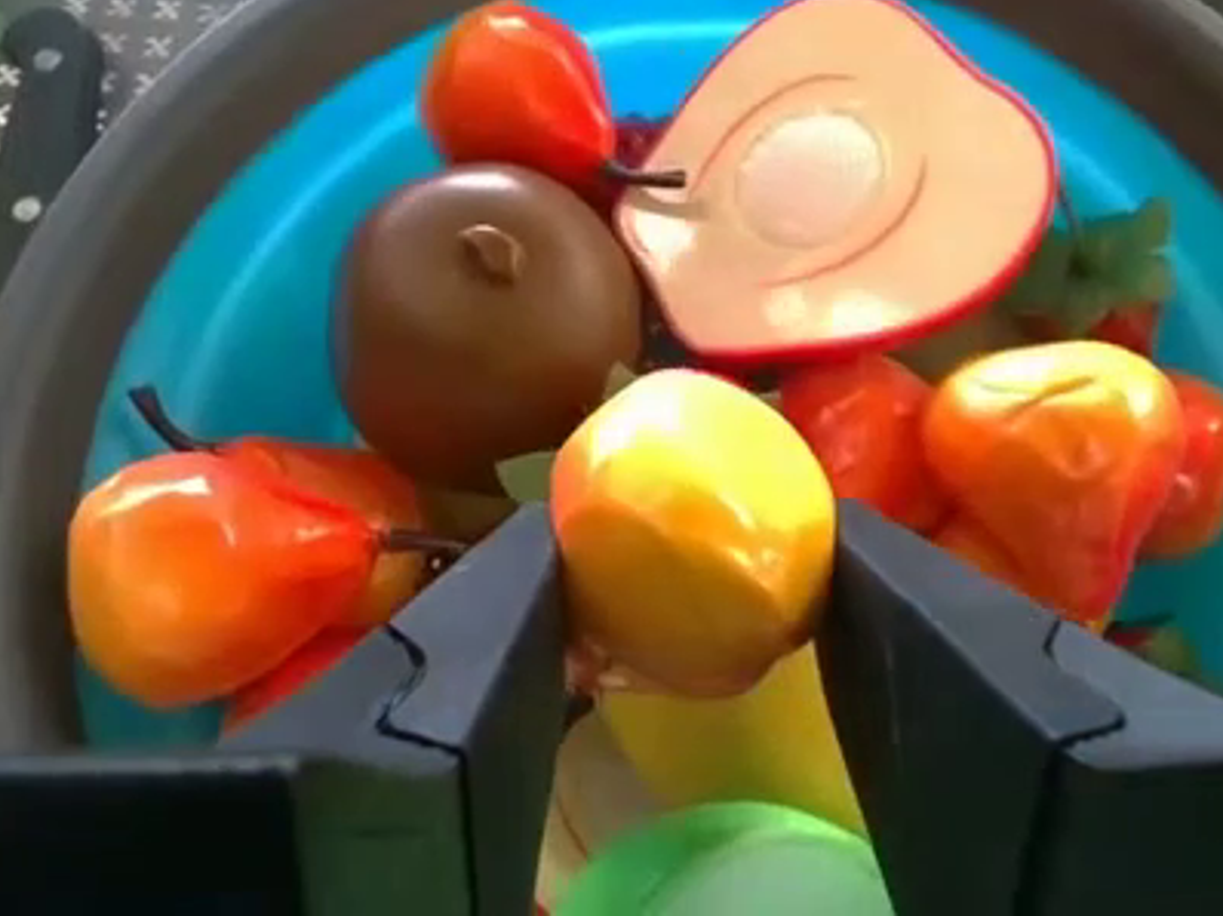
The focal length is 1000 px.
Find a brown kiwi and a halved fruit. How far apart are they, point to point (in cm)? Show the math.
Brown kiwi: at (487, 315), depth: about 13.3 cm
Halved fruit: at (840, 176), depth: about 13.5 cm
Difference across the image: about 5.1 cm
Depth difference = 13.5 - 13.3 = 0.2 cm
Distance = sqrt(difference across the image^2 + depth difference^2) = sqrt(5.1^2 + 0.2^2) = 5.1 cm
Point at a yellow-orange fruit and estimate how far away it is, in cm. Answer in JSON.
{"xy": [686, 524], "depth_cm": 8.7}
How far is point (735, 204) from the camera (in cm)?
13.9
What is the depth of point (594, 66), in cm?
16.1
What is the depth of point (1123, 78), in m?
0.155
